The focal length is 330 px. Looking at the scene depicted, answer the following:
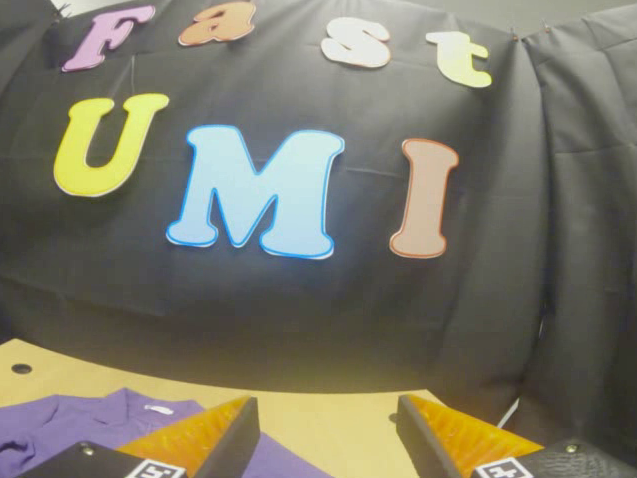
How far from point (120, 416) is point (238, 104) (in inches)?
30.93

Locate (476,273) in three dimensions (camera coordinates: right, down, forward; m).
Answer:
(0.387, 0.093, 0.715)

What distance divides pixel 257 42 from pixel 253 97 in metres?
0.22

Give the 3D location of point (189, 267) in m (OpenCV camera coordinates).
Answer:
(-0.275, 0.066, 0.642)

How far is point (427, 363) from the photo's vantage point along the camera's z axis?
28.21 inches

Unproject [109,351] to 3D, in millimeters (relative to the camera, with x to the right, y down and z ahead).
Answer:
(-506, 296, 606)

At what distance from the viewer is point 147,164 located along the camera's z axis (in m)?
0.65

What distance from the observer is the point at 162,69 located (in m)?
0.67

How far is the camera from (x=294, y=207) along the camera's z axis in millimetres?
656

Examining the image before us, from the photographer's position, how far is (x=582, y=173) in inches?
23.32

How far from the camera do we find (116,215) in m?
0.63

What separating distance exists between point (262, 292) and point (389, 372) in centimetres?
37.6

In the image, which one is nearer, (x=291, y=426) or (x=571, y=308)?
(x=291, y=426)

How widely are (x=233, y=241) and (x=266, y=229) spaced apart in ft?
0.24

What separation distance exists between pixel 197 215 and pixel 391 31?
0.81m

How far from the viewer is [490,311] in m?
0.69

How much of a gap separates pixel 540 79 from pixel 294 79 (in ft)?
2.57

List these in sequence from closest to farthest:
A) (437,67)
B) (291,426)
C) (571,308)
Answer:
(291,426), (571,308), (437,67)

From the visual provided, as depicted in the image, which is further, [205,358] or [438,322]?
[438,322]

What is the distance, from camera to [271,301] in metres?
0.65

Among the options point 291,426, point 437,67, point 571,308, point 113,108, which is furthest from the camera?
point 437,67

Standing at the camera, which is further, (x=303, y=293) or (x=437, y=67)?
(x=437, y=67)

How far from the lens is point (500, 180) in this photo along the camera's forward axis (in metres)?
0.73
